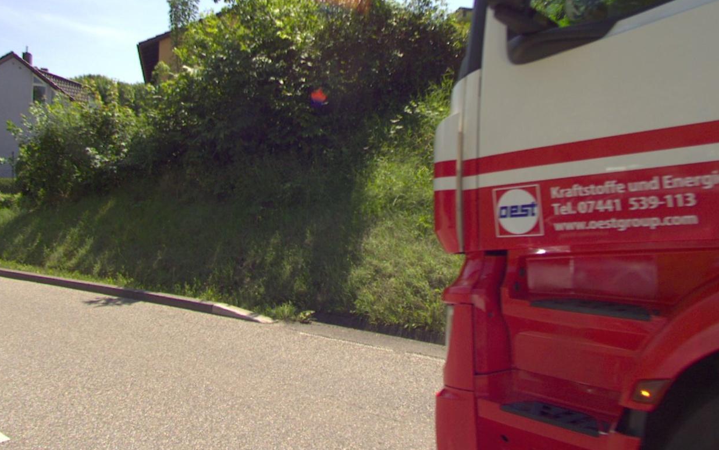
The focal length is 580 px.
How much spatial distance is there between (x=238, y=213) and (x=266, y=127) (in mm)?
2065

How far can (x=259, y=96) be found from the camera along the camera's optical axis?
39.8ft

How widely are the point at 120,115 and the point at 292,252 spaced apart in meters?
7.70

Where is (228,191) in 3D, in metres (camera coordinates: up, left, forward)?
(0.62, 2.56, 11.07)

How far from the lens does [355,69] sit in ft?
38.6

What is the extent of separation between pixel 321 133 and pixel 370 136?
1.32 m

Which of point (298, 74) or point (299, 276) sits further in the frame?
point (298, 74)

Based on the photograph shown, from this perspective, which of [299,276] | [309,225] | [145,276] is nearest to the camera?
[299,276]

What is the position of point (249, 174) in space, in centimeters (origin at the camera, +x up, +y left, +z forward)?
(93, 211, 1091)

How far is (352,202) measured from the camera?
30.6 ft

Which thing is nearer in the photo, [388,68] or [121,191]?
[388,68]

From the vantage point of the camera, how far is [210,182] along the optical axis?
11.5 m

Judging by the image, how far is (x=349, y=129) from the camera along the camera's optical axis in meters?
11.2

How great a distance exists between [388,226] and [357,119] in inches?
143

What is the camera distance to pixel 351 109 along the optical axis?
11563 mm

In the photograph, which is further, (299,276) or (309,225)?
(309,225)

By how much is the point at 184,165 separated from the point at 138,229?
5.84 ft

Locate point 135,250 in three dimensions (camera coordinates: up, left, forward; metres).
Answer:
(-0.47, 4.27, 10.72)

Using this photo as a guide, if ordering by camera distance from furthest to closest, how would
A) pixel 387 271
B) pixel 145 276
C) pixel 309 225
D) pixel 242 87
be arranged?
pixel 242 87 > pixel 145 276 > pixel 309 225 > pixel 387 271

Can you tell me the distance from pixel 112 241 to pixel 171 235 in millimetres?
1683

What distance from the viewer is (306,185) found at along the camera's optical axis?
9965mm

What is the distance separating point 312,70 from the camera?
1029cm

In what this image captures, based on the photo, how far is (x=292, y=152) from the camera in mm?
10939
